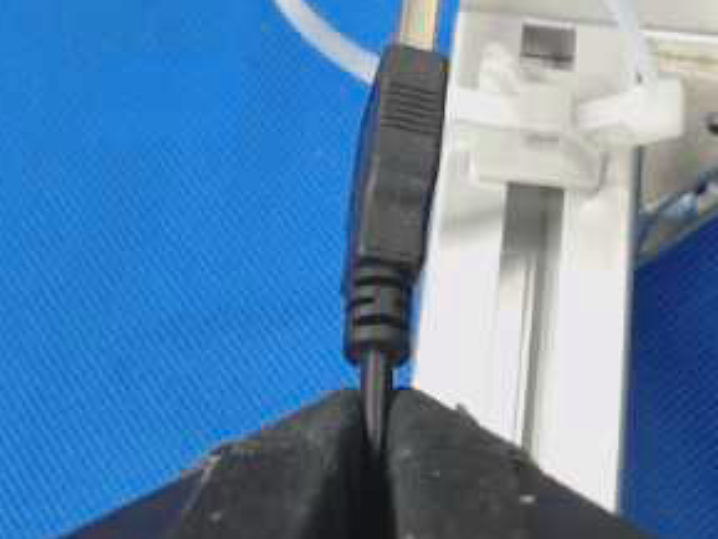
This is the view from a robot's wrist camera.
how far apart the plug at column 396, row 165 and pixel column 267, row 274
102mm

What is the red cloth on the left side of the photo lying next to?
The cloth on the left is blue, not red, and it lies next to a white slotted rail.

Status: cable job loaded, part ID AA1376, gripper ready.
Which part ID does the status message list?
Part ID AA1376

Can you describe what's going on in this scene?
Two dark gripper fingers pinch a black cable just below its connector, which has a metal end pointing toward the top of the view. A white slotted rail with a white plastic tie attached runs alongside it. The background is a bright blue textured surface.

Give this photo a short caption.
Gripper holding a black cable connector

